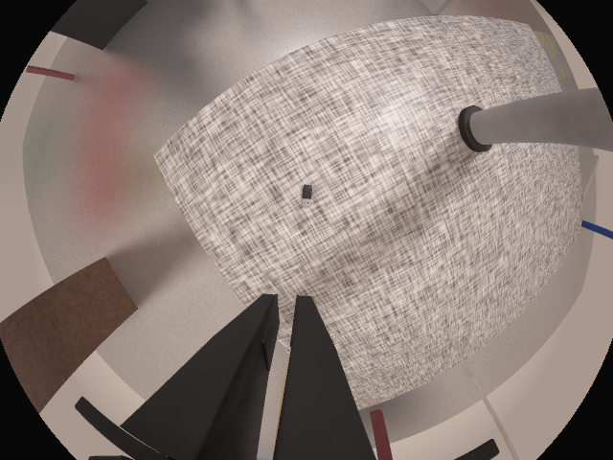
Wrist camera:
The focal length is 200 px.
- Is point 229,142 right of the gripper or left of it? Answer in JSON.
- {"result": "left"}
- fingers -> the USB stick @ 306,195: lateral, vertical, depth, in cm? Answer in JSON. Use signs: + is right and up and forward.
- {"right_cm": 0.2, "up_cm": 2.7, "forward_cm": 22.7}
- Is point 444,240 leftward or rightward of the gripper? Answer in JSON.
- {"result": "right"}
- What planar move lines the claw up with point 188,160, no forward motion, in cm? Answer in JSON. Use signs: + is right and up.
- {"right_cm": -20.3, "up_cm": 9.5}
